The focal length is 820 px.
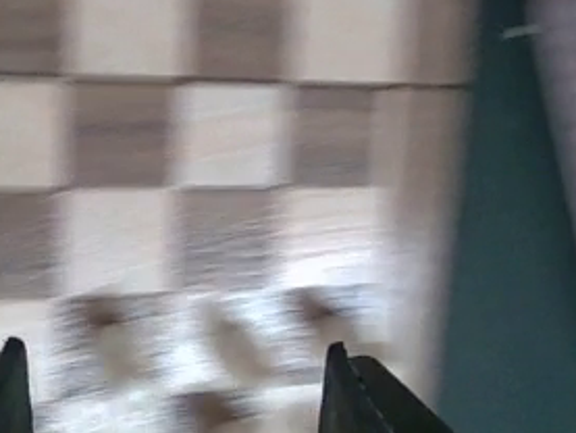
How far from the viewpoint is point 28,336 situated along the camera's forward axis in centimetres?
21.3

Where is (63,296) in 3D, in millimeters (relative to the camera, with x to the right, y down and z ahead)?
(-59, 21, 214)

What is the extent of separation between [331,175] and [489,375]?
0.11 meters

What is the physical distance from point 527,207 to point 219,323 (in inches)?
4.86

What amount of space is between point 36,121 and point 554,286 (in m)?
0.20

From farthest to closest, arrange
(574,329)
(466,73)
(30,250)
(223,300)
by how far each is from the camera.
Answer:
(574,329)
(466,73)
(223,300)
(30,250)

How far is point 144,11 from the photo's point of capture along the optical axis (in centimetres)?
20.3

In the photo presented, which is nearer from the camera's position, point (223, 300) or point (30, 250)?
point (30, 250)

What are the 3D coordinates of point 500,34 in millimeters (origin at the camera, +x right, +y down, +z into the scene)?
(69, -60, 276)

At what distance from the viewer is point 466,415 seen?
307 millimetres

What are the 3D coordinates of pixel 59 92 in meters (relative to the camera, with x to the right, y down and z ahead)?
(-0.058, -0.031, 0.200)

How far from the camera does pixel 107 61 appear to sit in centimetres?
20.3

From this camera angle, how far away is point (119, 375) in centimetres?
22.6

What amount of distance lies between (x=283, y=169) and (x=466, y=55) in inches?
3.28

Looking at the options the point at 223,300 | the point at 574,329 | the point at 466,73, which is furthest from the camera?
the point at 574,329

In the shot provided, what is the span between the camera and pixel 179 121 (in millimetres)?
214

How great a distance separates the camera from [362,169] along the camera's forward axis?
23.9cm

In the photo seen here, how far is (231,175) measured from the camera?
0.735 feet

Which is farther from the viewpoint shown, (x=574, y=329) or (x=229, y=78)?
(x=574, y=329)

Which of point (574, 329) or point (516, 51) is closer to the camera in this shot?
point (516, 51)

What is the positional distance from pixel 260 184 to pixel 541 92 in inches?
4.53

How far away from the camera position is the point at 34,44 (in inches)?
7.67

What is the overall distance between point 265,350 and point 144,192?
60 millimetres
